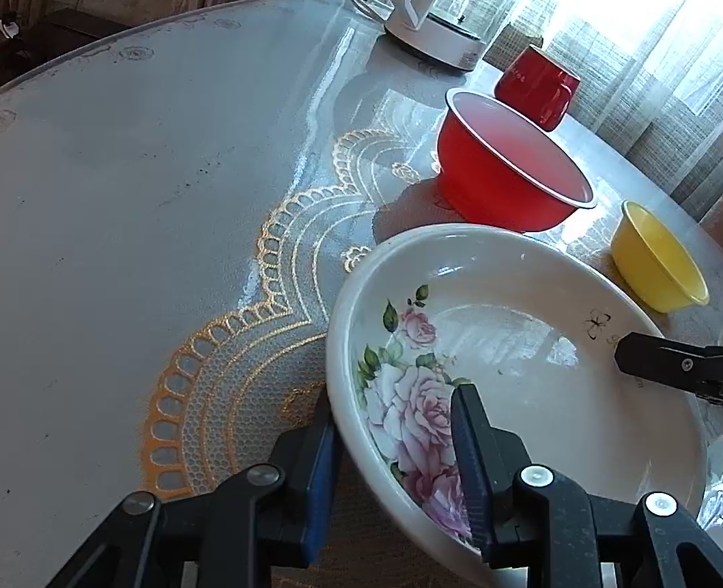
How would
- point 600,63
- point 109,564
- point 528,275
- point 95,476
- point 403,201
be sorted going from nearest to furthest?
1. point 109,564
2. point 95,476
3. point 528,275
4. point 403,201
5. point 600,63

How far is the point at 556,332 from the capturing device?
17.8 centimetres

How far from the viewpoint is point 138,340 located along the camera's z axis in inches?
4.85

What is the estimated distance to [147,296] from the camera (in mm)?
134

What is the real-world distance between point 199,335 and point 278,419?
3.9cm

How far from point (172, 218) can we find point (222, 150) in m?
0.058

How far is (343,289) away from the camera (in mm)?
131

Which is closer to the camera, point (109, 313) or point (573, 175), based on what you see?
point (109, 313)

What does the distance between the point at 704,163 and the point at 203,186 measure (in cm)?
116.5

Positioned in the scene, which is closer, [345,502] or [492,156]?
[345,502]

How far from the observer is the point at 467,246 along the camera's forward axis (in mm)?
170

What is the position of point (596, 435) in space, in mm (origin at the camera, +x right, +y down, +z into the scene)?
(98, 61, 150)

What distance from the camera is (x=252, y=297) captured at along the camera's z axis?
5.99 inches

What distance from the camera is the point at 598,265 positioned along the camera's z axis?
292 millimetres

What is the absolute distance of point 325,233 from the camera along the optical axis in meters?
0.189

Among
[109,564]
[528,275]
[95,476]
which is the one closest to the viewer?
[109,564]

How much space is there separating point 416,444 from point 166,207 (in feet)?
0.441

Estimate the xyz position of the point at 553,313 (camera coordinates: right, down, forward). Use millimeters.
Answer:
(89, 10, 180)

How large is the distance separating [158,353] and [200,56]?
239mm

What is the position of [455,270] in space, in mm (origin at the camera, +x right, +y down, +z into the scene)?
(38, -10, 170)

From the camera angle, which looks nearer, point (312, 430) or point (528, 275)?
point (312, 430)

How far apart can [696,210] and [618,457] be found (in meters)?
1.048

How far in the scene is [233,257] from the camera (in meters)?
0.160
